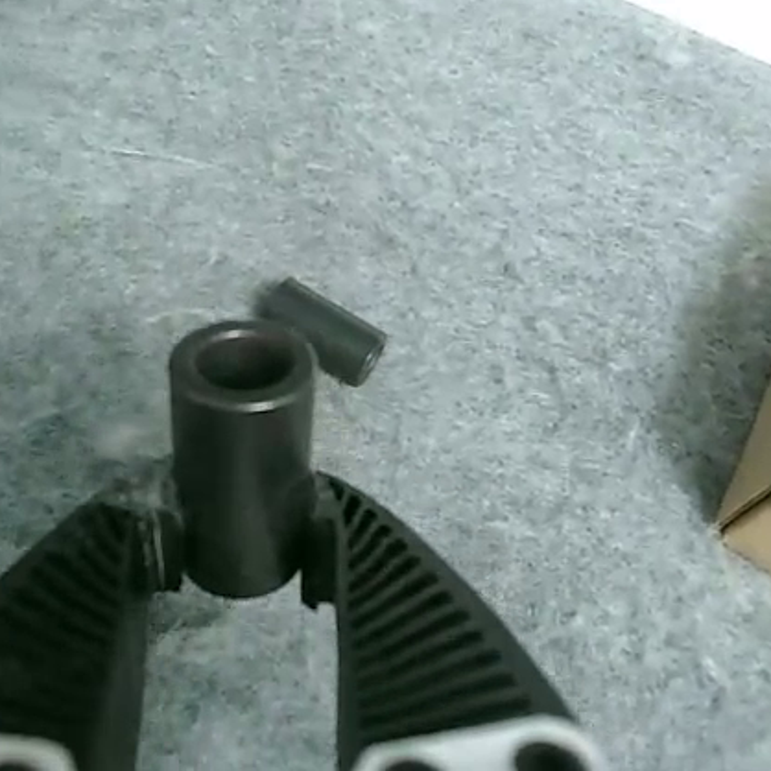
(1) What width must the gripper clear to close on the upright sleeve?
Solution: 1.7 cm
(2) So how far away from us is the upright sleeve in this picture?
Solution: 9.4 cm
